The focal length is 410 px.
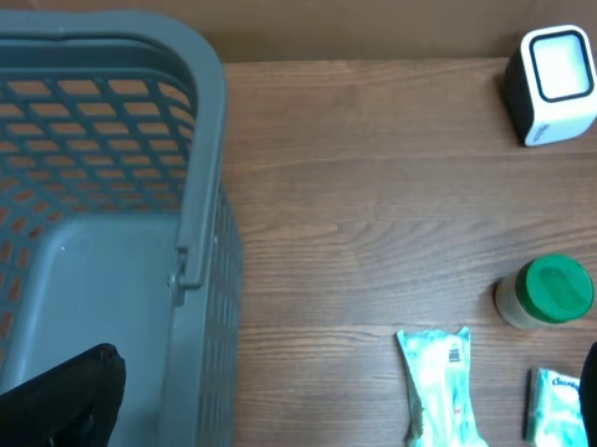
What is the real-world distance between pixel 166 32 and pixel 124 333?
0.338m

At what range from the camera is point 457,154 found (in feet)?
1.684

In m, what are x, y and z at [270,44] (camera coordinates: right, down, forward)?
(-0.038, -0.253, 0.576)

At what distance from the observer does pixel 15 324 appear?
459 mm

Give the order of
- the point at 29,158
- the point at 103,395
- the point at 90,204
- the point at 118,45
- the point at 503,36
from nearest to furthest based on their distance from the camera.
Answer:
the point at 103,395 < the point at 118,45 < the point at 29,158 < the point at 90,204 < the point at 503,36

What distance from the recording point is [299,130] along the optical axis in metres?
0.547

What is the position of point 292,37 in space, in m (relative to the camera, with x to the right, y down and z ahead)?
(-0.007, -0.258, 0.563)

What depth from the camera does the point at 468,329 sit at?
0.432m

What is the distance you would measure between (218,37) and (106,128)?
26.4 cm

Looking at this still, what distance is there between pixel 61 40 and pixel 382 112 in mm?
387

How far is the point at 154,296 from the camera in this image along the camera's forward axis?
47.8 centimetres

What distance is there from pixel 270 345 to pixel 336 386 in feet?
0.278

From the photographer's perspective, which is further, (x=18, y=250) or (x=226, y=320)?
(x=18, y=250)

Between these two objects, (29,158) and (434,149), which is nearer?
(29,158)

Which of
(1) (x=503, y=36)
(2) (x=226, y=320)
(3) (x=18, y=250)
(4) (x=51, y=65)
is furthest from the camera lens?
(1) (x=503, y=36)

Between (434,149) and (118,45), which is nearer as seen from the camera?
(118,45)

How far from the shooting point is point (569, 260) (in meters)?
0.371

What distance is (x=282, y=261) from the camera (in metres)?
0.485

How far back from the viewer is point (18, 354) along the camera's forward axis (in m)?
0.458

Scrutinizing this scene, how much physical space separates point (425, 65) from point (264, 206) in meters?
0.312

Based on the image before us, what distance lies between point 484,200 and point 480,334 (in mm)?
166

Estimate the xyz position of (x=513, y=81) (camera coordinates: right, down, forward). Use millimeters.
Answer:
(279, -185, 498)

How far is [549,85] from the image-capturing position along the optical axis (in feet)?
1.502
